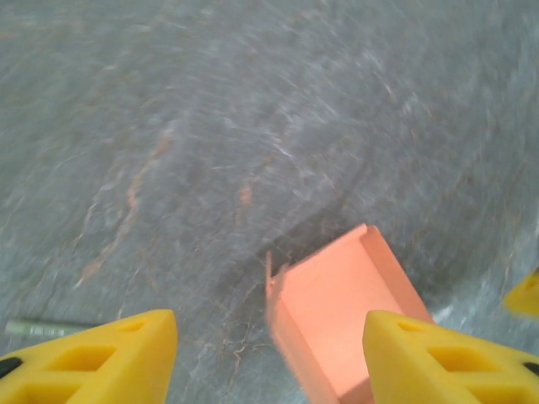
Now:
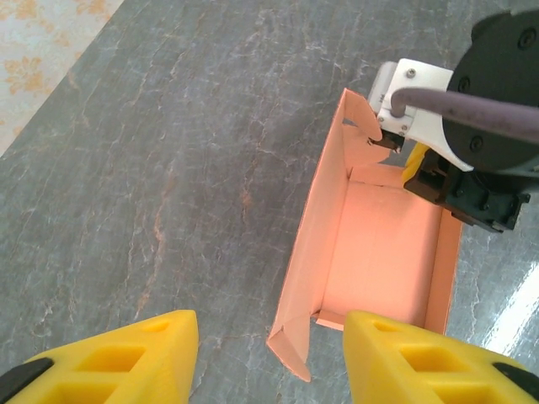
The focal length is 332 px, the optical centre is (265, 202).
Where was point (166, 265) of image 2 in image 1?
[131, 238]
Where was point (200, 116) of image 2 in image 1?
[222, 80]
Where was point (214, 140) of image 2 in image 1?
[230, 116]
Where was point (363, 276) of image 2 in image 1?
[339, 319]
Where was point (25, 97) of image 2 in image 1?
out of view
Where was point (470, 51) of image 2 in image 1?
moved
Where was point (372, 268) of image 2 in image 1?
[350, 314]
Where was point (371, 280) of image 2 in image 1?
[346, 325]
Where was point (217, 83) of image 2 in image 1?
[254, 51]
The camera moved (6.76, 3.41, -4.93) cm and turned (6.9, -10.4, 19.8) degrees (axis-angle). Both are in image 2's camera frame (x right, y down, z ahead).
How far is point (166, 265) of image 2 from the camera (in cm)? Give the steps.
Same point in image 1: (131, 238)
Lens distortion: small
Corrected for the turn = (131, 238) rotated by (-6.9, 10.4, -19.8) degrees = (219, 308)
Parallax in x = 219 - 166 = 53 px
Pixels from centre = 219 - 265 = -46 px
Depth = (focal length · move right - pixels from centre · move ahead) / parallax = (332 · 6.76 - (-46) · (-4.93)) / 53 = (2244.32 - 226.78) / 53 = 2017.54 / 53 = 38.1 cm
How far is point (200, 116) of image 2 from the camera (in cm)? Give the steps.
Same point in image 1: (222, 80)
Lens distortion: small
Corrected for the turn = (222, 80) rotated by (-6.9, 10.4, -19.8) degrees = (252, 135)
Parallax in x = 252 - 200 = 52 px
Pixels from centre = 252 - 265 = -13 px
Depth = (focal length · move right - pixels from centre · move ahead) / parallax = (332 · 6.76 - (-13) · (-4.93)) / 52 = (2244.32 - 64.09) / 52 = 2180.23 / 52 = 41.9 cm
